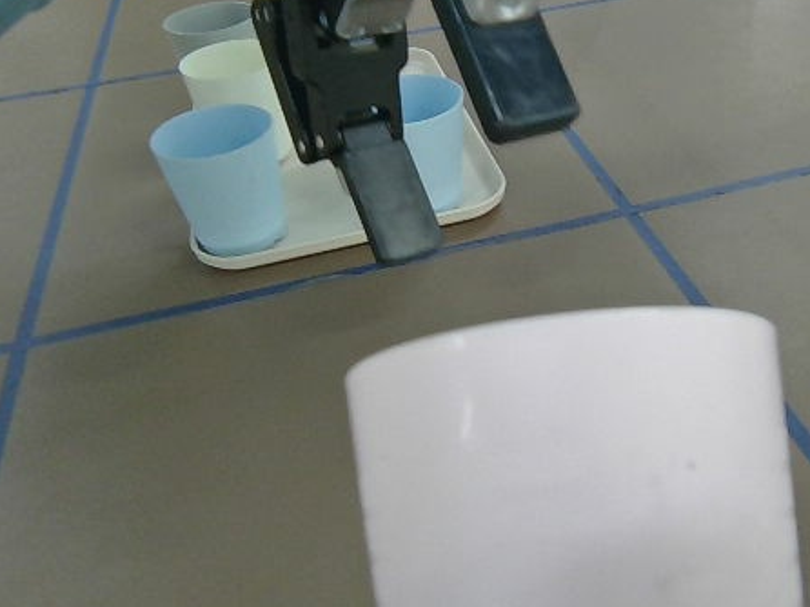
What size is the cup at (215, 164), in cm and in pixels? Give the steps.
Physical span ≈ 9.3 cm
Endpoints: (206, 107), (231, 254)
Span in the image = √((231 − 206)² + (254 − 107)²) = 149 px
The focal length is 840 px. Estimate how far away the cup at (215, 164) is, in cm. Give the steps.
Depth = focal length × physical span / span in the image = 840 × 9.3 / 149 = 52.4 cm
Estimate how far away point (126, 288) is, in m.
0.51
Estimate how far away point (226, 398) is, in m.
0.44
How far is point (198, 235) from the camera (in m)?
0.53
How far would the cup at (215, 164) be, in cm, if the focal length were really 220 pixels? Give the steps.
Depth = focal length × physical span / span in the image = 220 × 9.3 / 149 = 13.7 cm
